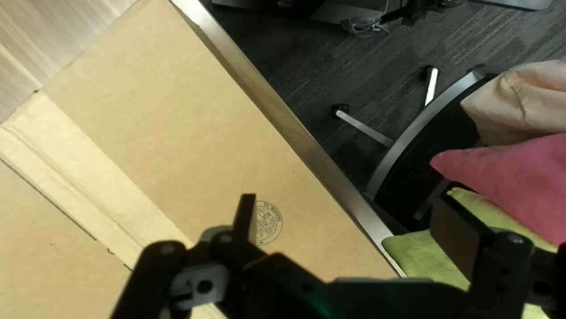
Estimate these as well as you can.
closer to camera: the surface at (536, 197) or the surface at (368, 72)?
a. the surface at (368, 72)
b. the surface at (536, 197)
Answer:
b
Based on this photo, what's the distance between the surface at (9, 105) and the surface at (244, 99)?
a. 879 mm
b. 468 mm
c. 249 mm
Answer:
b
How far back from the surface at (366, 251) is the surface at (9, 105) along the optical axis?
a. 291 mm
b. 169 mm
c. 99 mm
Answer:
b
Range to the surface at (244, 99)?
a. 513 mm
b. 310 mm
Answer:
b
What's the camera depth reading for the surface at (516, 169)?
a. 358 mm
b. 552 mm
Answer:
a
